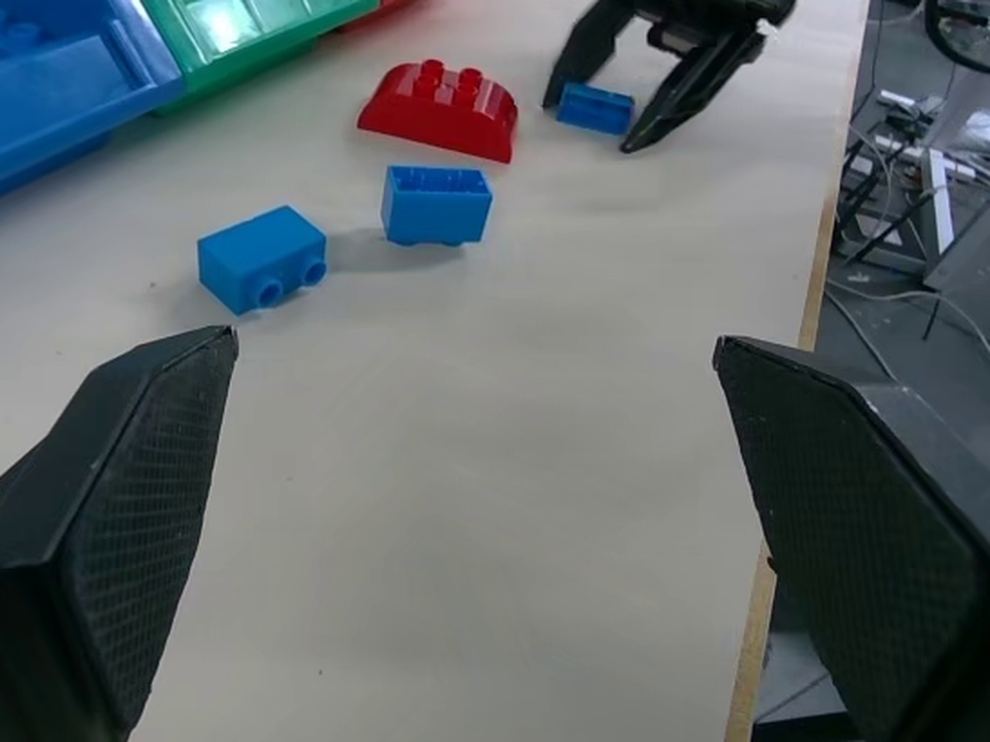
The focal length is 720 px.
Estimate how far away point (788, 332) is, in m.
0.220
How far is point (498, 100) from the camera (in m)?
0.277
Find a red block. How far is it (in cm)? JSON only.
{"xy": [466, 113], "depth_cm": 26.9}
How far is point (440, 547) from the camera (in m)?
0.147
